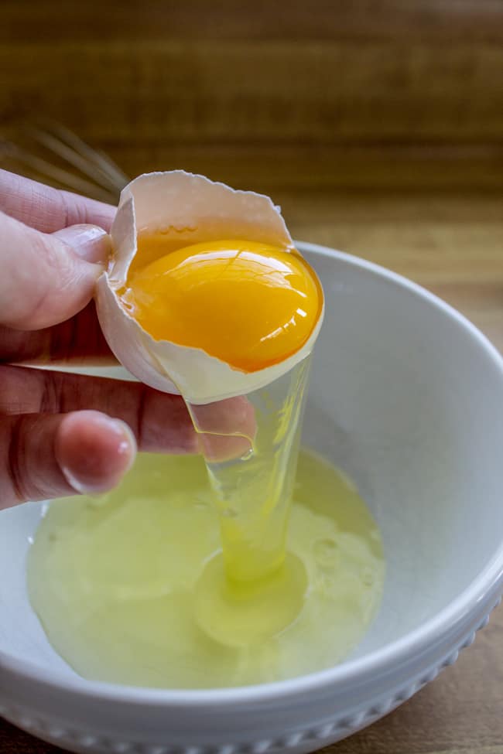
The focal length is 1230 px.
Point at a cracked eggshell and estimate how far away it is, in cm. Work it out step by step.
Location: (184, 226)
Edges: (184, 395), (186, 172)
Size in the image = √((186 − 184)² + (395 − 172)²) = 223 px
Real size ≈ 4.6 cm
Distance = focal length × real size ÷ size in the image = 1230 × 4.6 ÷ 223 = 25.4 cm
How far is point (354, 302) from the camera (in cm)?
31.7
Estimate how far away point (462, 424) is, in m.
0.29
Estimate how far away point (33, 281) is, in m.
0.24
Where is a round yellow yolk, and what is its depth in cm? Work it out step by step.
Location: (227, 301)
Edges: (127, 287), (319, 312)
Size in the image = √((319 − 127)² + (312 − 287)²) = 194 px
Real size ≈ 3.9 cm
Distance = focal length × real size ÷ size in the image = 1230 × 3.9 ÷ 194 = 24.7 cm
